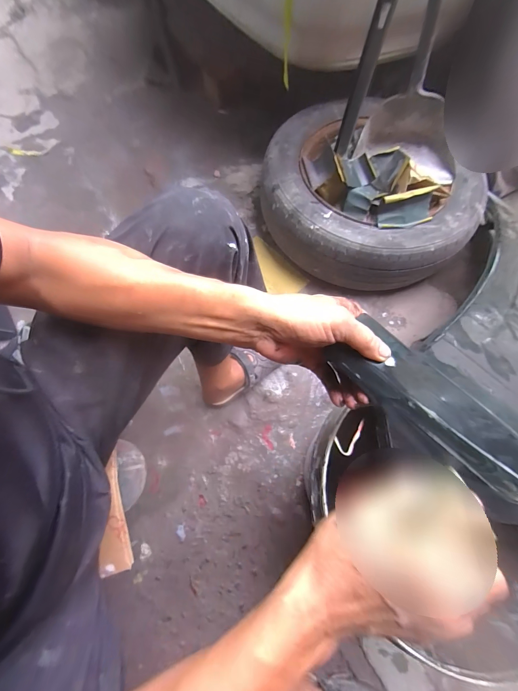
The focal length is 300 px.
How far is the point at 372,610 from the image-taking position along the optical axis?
211 mm

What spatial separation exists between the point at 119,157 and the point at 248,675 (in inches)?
50.10

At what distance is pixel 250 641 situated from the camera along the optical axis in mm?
213

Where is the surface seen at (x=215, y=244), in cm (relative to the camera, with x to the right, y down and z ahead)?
(-4.8, -11.3, 32.3)

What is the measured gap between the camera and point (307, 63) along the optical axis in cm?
74.1

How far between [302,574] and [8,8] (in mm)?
2426

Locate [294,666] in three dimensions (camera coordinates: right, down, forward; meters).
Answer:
(0.024, 0.214, 0.211)

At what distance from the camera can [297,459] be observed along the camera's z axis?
69.9 cm

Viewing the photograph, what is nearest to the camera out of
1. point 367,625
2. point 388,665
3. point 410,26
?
point 367,625

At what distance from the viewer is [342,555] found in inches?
8.76

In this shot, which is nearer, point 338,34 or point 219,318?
point 219,318

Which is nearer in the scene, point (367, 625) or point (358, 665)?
point (367, 625)

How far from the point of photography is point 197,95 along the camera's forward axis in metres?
1.079

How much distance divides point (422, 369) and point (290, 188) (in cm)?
59.2

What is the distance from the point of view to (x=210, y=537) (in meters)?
0.661

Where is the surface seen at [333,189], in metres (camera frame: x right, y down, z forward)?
(0.183, -0.385, 0.702)

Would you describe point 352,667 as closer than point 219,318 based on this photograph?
No

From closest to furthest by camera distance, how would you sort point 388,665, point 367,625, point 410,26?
point 367,625
point 388,665
point 410,26

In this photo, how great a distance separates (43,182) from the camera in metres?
0.978

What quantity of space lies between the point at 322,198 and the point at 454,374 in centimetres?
58.5

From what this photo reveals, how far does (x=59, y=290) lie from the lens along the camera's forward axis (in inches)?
11.26

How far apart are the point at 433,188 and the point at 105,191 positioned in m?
0.966

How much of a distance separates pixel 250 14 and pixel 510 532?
120.8 centimetres
